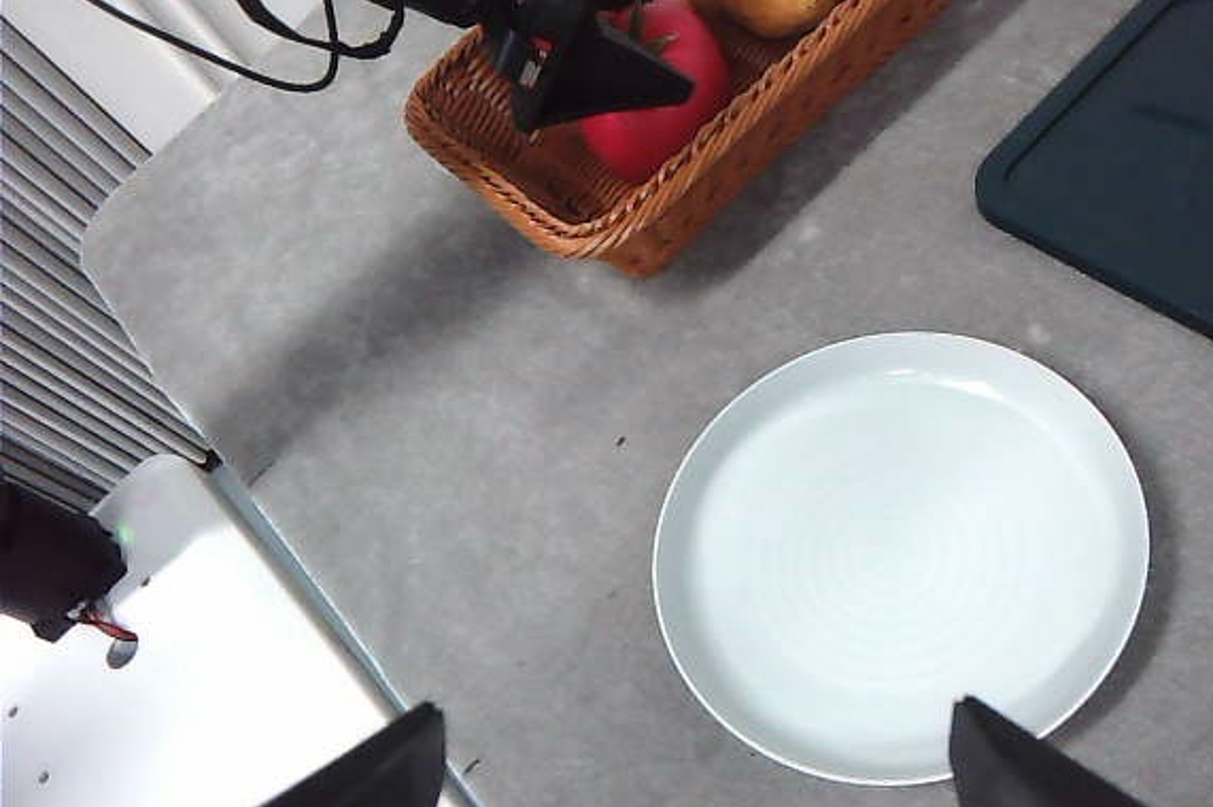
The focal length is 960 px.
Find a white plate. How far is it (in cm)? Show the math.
Pixel: (903, 551)
Endpoints: (670, 657), (1129, 455)
Size in the image = √((1129 - 670)² + (657 - 455)²) = 501 px
Actual size ≈ 18.7 cm
Distance = focal length · actual size / size in the image = 960 · 18.7 / 501 = 35.8 cm
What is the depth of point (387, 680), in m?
0.438
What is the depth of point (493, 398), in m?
0.491
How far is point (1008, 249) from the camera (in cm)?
42.5
